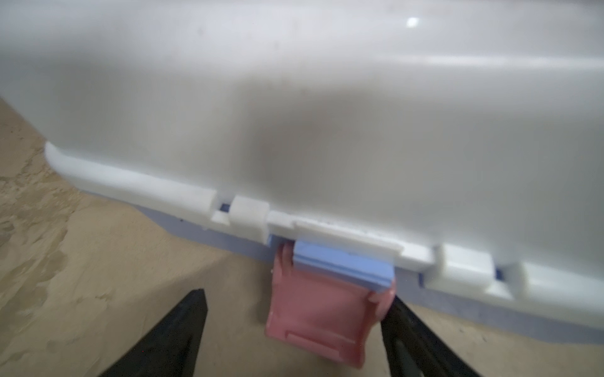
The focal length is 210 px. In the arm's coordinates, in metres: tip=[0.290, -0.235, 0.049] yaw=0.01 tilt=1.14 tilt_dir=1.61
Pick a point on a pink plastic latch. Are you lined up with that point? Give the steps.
Pink plastic latch: pixel (324, 314)
Spot straight below the gripper: (288, 304)
Offset right in the image ~ 0.015 m
Offset up in the image ~ -0.005 m
Image right, in the arm's axes = (cos(yaw), sin(yaw)) = (cos(0.01), sin(0.01)) = (1.000, 0.010)
Image up, in the arm's axes = (-sin(yaw), cos(yaw)) = (-0.010, 1.000)
Move = offset right * image right + offset up * image up = 0.015 * (1.000, 0.010) + (-0.005) * (-0.010, 1.000) = (0.015, -0.005) m
New position = tip + move = (0.290, -0.235) + (0.015, -0.005) = (0.305, -0.240) m
Length of the move = sqrt(0.015**2 + (-0.005)**2) = 0.016 m
Lined up (within 0.02 m)? 0.016 < 0.02, so yes
